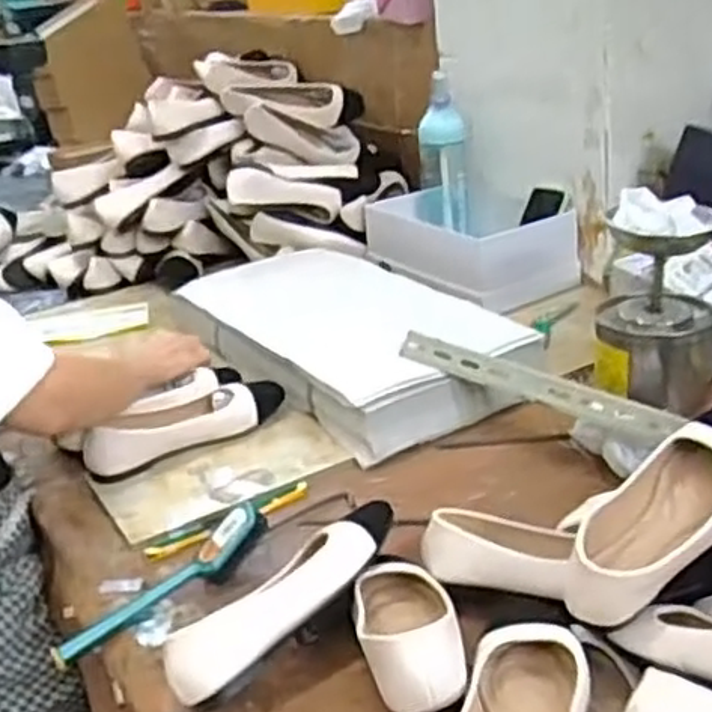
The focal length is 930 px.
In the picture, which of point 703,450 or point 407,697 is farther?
point 703,450

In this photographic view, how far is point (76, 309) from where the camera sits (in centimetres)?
166.5

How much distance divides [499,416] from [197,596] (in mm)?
421

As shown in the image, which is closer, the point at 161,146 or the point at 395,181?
the point at 161,146

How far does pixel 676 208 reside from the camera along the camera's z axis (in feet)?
3.402

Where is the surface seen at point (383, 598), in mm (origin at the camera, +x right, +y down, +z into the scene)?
(24, 214, 817)

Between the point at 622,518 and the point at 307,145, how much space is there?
3.498 feet

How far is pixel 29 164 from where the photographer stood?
270.9 centimetres

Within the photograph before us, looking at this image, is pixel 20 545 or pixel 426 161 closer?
pixel 20 545

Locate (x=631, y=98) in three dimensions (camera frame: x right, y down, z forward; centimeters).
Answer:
(40.2, -37.5, 135.6)

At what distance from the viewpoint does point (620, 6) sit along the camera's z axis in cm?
131.1

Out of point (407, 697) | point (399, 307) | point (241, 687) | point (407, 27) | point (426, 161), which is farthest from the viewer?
point (407, 27)

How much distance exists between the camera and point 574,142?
4.588 ft

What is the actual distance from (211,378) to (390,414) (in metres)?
0.279

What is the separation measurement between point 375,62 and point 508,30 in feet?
1.474

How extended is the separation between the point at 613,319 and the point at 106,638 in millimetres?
657

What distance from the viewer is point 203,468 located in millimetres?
1039

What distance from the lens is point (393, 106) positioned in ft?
6.109

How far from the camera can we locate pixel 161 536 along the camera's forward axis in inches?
36.71

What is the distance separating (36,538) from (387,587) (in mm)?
415

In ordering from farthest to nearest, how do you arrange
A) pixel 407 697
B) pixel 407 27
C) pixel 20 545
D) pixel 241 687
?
pixel 407 27 > pixel 20 545 > pixel 241 687 > pixel 407 697

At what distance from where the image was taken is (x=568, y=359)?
1.234 meters

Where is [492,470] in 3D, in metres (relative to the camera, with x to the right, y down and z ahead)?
(0.147, 0.122, 0.989)
